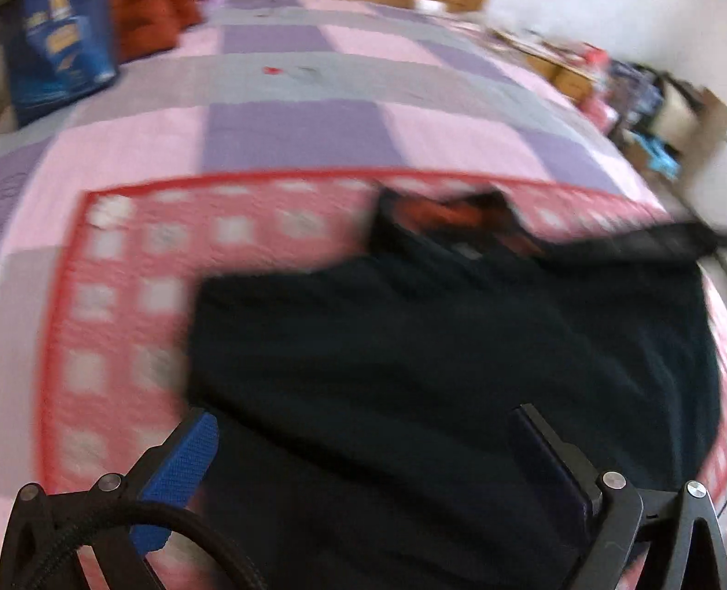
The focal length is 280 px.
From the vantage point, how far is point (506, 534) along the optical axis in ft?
0.541

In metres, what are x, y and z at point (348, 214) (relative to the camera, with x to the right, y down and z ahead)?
(-0.019, -0.097, 0.344)

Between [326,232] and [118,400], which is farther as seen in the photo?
[326,232]

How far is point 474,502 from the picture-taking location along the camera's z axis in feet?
0.604

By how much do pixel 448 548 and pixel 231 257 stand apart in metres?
0.347

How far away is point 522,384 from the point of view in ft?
0.818

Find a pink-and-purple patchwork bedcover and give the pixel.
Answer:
(296, 129)

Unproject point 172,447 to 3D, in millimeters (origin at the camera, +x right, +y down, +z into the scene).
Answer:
(-63, 50, 72)

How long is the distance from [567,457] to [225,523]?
0.226m

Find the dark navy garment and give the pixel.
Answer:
(434, 354)

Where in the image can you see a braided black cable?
[190,534]

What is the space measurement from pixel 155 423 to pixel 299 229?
0.254 m

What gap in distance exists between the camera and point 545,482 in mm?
67

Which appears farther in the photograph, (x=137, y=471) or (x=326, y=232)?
(x=326, y=232)

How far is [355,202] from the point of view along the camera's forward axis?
1.169ft

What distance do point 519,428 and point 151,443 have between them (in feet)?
0.922

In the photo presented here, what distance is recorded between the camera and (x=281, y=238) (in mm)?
311

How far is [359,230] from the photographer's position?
1.103 ft

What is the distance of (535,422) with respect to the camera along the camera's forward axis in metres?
0.086
